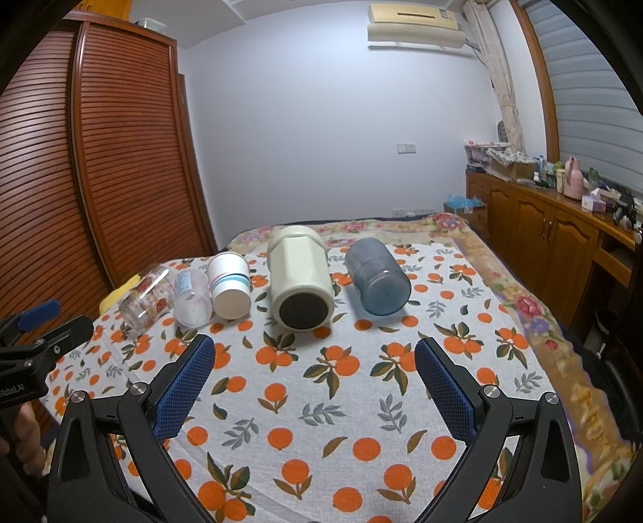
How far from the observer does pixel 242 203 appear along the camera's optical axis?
7.511 ft

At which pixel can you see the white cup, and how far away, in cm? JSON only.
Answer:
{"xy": [230, 283], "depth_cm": 30.3}

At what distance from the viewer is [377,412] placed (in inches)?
6.95

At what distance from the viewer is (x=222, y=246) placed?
8.228ft

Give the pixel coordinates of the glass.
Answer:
(147,297)

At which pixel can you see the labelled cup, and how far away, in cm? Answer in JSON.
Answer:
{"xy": [191, 297], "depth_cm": 29.4}

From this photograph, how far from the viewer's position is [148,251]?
92.3 centimetres

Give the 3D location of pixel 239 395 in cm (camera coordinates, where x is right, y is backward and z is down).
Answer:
(-7.2, -20.8, 12.4)

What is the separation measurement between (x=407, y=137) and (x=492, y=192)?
2.874ft

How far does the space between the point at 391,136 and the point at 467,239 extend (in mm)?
1312

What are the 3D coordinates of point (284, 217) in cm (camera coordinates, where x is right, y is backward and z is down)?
(-28.8, -231.9, -46.9)

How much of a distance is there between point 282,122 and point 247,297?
207.1cm

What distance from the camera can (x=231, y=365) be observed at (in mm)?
245

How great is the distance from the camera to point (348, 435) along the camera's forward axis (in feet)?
0.533

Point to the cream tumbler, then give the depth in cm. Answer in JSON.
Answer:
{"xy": [299, 281], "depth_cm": 25.6}

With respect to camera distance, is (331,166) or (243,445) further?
(331,166)

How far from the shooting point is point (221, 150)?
2051mm

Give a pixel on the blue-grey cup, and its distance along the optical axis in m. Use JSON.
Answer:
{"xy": [375, 279], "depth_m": 0.270}

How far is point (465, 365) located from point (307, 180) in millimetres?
2134

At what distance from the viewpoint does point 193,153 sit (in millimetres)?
1898

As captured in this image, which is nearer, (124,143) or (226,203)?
(124,143)

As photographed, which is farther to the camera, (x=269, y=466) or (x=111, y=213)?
(x=111, y=213)
